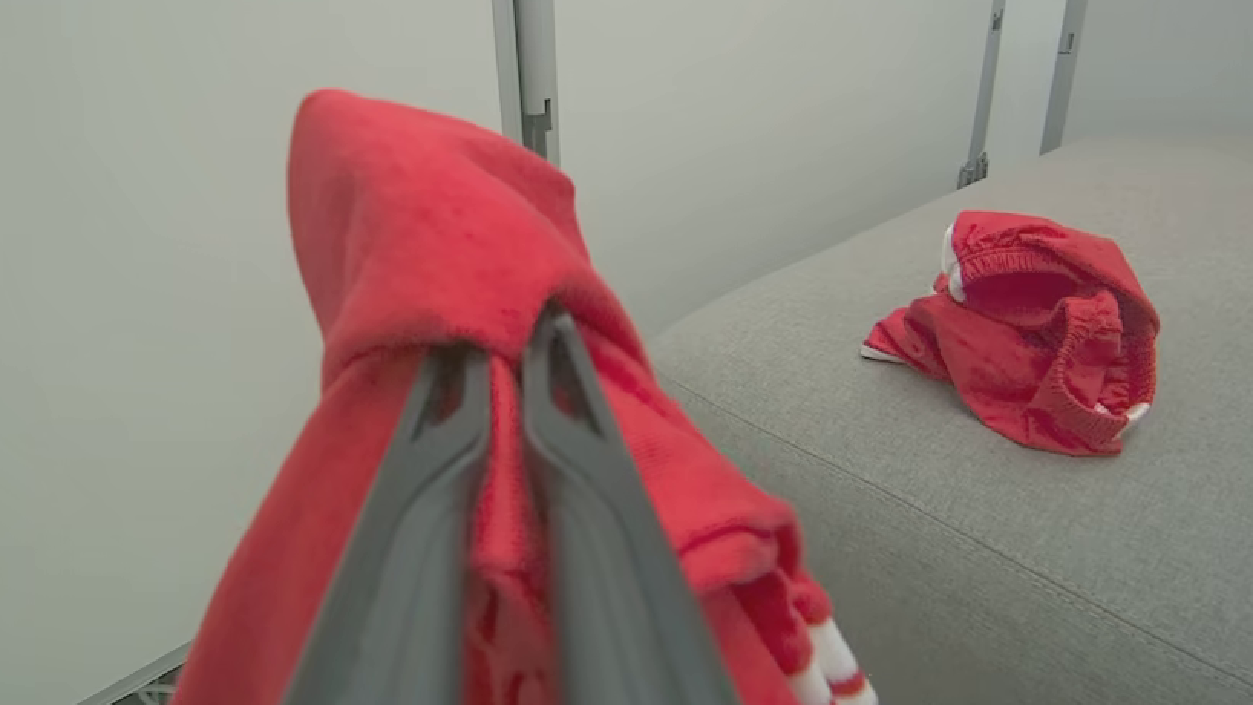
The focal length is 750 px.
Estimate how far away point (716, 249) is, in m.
1.07
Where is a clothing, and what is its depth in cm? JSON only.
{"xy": [1033, 328], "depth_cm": 44.5}
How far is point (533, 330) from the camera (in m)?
0.09
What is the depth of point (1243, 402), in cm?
44.0
